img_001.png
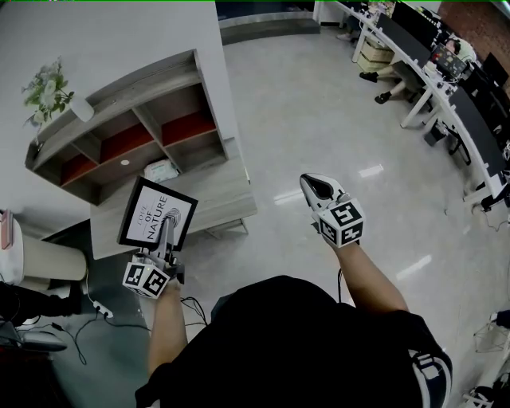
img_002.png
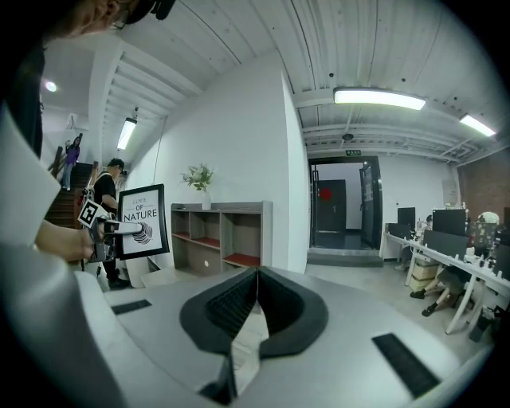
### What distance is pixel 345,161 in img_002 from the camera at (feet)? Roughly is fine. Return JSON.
{"result_ft": 9}

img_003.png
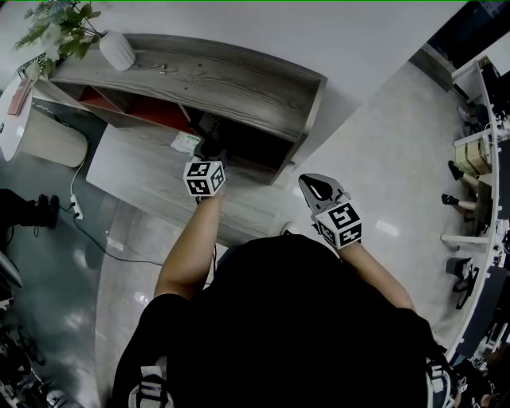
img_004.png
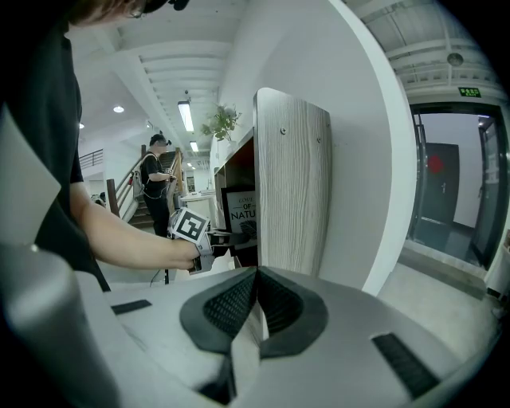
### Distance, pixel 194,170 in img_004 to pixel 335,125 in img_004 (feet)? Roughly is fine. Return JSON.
{"result_ft": 15}

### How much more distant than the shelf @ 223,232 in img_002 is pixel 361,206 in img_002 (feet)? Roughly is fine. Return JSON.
{"result_ft": 6}

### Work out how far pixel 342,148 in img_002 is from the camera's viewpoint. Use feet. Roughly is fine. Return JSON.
{"result_ft": 7}

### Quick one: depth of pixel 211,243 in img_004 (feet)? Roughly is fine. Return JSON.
{"result_ft": 1}

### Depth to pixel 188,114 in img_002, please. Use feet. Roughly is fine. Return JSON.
{"result_ft": 4}

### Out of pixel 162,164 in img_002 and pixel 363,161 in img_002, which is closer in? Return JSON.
{"result": "pixel 162,164 in img_002"}

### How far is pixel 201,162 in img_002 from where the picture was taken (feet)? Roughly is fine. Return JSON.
{"result_ft": 3}

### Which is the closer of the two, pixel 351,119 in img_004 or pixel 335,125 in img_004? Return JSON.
{"result": "pixel 351,119 in img_004"}

